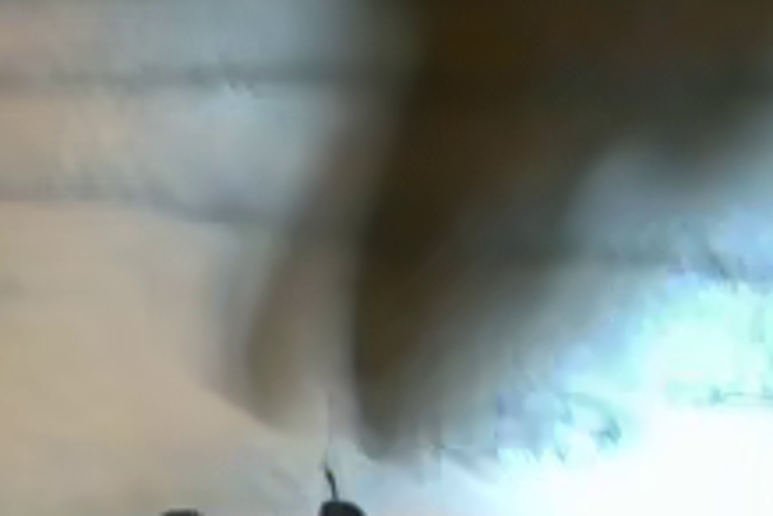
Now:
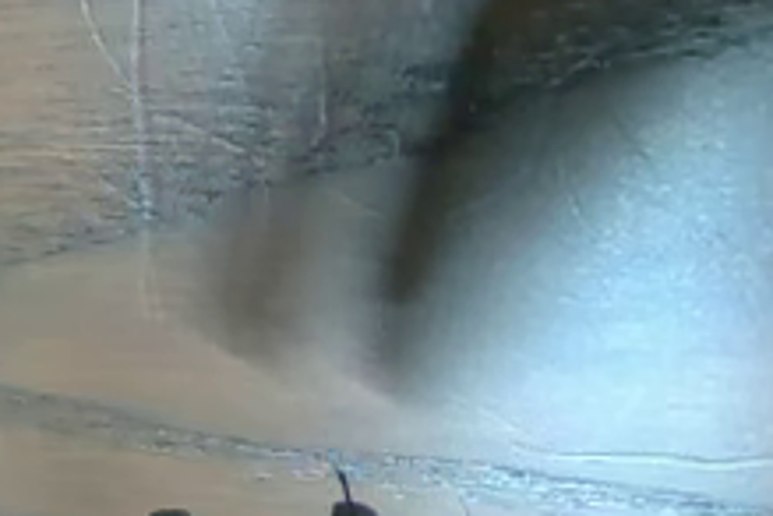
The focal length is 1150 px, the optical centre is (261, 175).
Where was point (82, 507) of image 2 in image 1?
out of view
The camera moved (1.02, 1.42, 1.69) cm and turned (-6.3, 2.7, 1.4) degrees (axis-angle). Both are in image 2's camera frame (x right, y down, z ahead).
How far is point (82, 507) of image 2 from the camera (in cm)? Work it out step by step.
Same point in image 1: out of view, so can't triangulate
Depth by eye: about 13.2 cm
